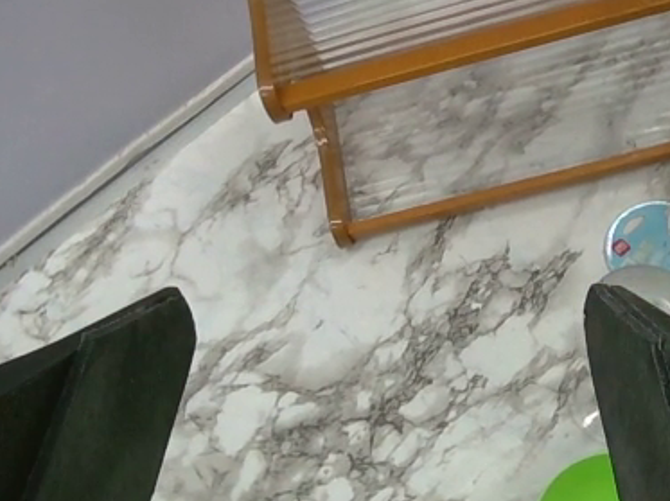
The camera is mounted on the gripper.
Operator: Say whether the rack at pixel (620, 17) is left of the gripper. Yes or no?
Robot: no
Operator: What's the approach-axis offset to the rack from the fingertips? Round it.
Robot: 30 centimeters
